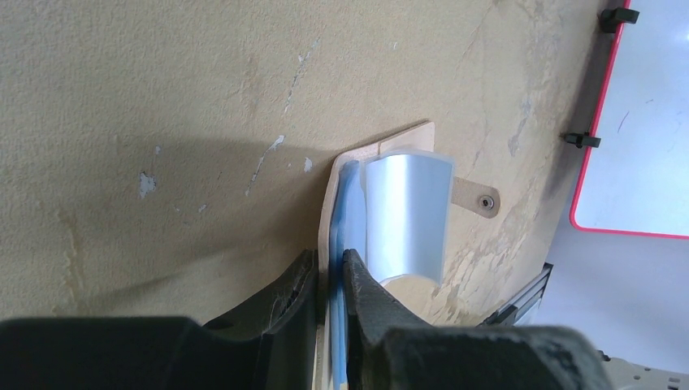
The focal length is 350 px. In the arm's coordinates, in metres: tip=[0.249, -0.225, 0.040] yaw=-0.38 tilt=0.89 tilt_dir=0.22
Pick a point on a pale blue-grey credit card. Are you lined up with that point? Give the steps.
Pale blue-grey credit card: pixel (405, 210)
Going straight down, the gripper lands at: (284, 231)
Error right in the picture ≈ 0.073 m
Error up in the picture ≈ -0.004 m
Picture right, in the arm's axes = (cos(yaw), sin(yaw)) = (cos(-0.38), sin(-0.38)) = (0.929, -0.371)
Picture up, in the arm's axes = (-sin(yaw), cos(yaw)) = (0.371, 0.929)
Move = error right · picture right + error up · picture up = 0.073 · (0.929, -0.371) + (-0.004) · (0.371, 0.929) = (0.066, -0.031) m
Target = tip + move = (0.249, -0.225) + (0.066, -0.031) = (0.315, -0.256) m
Length of the move = √(0.066² + (-0.031)²) = 0.073 m
Lined up (within 0.02 m)? 0.073 ≥ 0.02, so no
